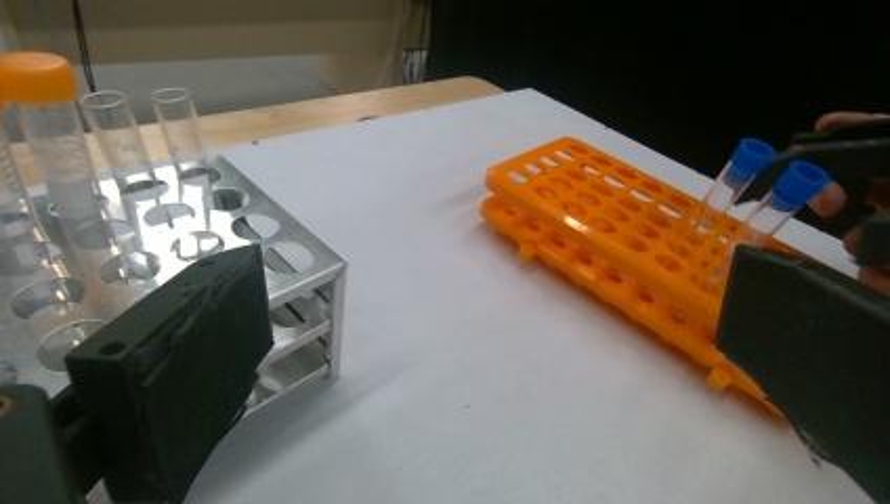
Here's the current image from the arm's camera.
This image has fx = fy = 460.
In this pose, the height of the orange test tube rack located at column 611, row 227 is 1.9in.
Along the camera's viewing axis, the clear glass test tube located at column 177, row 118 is 7.3in out.
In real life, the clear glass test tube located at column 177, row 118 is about 1.3in long.
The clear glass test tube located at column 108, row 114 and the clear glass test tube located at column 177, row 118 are 1.0in apart.
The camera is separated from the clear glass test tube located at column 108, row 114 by 6.5in.
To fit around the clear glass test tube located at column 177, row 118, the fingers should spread 0.6in.
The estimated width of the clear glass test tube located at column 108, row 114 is 0.6in.
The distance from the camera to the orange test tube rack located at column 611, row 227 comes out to 11.6in.
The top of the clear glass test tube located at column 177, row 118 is 4.4in above the tabletop.
